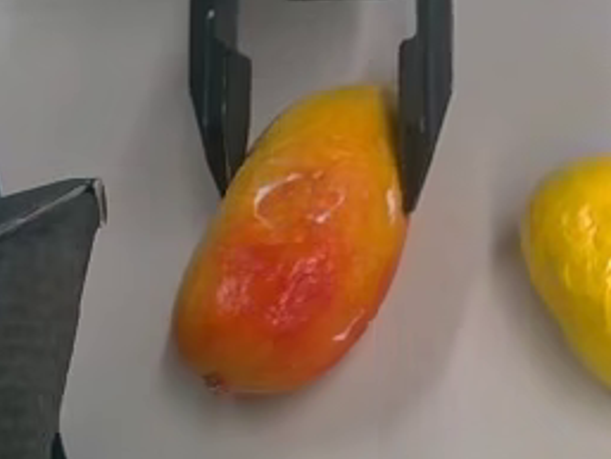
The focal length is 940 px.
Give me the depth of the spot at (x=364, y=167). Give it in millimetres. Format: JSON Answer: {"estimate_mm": 265}
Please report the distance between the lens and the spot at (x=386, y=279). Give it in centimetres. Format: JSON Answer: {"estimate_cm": 26.4}
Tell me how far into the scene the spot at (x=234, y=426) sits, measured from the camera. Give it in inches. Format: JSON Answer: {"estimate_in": 10.6}
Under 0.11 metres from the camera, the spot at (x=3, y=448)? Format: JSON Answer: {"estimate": true}
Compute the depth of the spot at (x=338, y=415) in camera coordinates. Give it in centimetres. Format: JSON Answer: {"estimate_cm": 26.9}
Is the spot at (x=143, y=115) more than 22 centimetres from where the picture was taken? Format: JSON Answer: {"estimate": true}
